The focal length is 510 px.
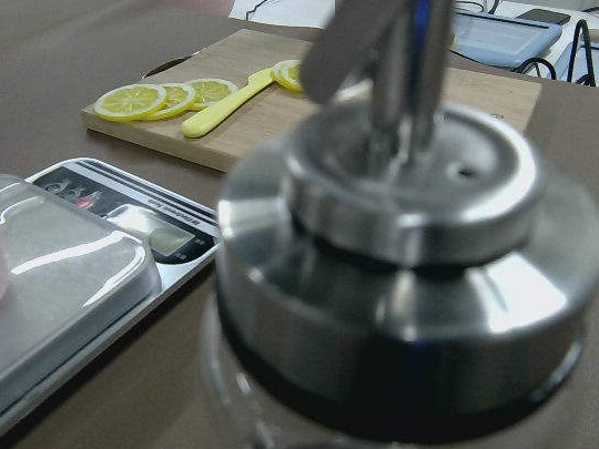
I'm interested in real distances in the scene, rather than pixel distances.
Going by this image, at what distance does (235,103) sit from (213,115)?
2.8 centimetres

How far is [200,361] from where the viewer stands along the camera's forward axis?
246mm

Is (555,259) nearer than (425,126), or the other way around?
(425,126)

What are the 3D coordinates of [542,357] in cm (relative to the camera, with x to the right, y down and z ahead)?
(8.0, 4.4, 16.7)

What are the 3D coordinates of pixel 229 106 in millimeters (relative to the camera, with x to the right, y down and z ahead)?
(-56, -94, 408)

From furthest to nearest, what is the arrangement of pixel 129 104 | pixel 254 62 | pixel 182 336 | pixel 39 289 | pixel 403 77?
pixel 254 62 → pixel 129 104 → pixel 182 336 → pixel 39 289 → pixel 403 77

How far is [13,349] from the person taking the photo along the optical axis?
208mm

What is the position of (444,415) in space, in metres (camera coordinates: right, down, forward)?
(0.046, 0.060, 0.162)

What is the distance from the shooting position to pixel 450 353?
15.4cm

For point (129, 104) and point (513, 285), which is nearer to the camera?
point (513, 285)

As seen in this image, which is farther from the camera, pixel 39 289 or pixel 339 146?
pixel 39 289

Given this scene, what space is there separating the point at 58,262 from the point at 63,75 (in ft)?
1.132

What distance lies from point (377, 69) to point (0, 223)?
0.222 metres

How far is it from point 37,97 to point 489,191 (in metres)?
0.453

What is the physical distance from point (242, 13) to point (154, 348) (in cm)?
92.9

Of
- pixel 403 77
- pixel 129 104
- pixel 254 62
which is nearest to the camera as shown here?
pixel 403 77

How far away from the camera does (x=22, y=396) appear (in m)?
0.209

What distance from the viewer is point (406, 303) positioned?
0.159 meters

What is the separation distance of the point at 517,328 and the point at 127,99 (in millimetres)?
362

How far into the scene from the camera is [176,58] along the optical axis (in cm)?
55.9

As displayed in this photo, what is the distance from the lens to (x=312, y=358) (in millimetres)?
163

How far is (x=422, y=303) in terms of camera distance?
0.520 feet

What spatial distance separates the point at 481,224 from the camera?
16.0cm
